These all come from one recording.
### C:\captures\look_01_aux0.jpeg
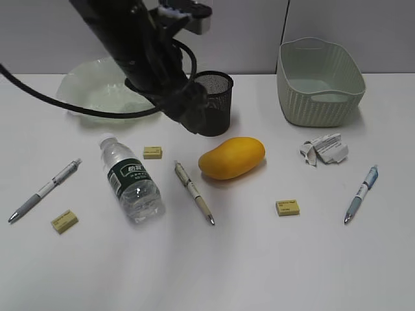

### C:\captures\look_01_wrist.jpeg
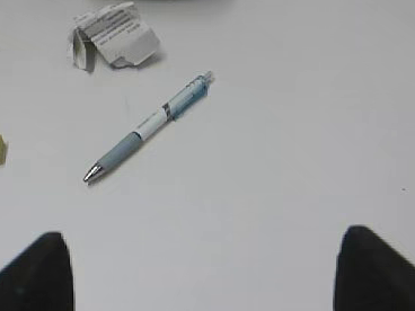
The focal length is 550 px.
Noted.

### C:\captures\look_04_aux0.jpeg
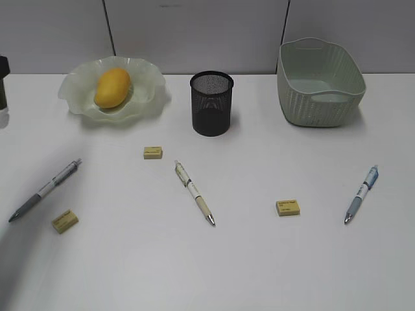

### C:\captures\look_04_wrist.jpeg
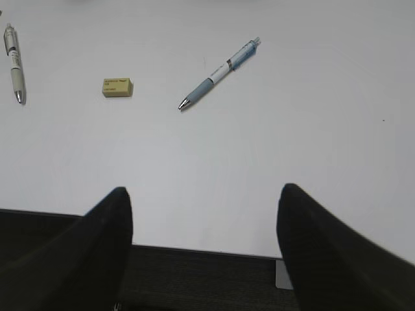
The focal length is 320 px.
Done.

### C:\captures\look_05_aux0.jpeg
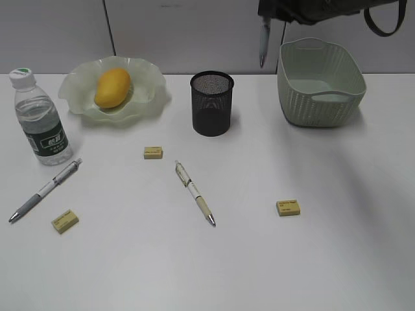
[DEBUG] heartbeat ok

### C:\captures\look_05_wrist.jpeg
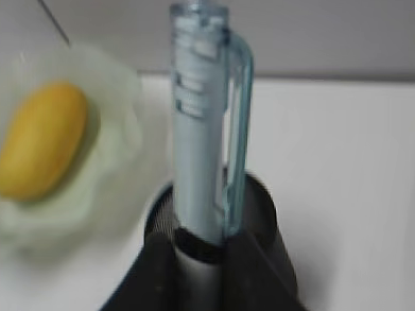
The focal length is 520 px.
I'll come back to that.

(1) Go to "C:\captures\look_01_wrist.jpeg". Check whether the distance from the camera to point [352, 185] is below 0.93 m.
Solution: Yes
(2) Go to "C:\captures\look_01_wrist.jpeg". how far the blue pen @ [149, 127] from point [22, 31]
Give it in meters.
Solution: Around 0.170 m.
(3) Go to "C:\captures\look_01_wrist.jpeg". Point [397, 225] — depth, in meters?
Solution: That's 0.384 m.
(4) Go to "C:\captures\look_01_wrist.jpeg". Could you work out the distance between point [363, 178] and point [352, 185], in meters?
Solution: approx 0.011 m
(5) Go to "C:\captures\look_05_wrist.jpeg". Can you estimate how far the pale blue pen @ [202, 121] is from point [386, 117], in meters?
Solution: Around 0.356 m.
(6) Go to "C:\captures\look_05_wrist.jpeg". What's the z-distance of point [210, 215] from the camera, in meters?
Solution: Estimated at 0.109 m.
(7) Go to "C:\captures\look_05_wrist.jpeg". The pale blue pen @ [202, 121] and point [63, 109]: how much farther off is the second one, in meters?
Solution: 0.375 m, approximately.
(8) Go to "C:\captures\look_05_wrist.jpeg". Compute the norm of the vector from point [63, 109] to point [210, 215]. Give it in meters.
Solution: The distance is about 0.395 m.
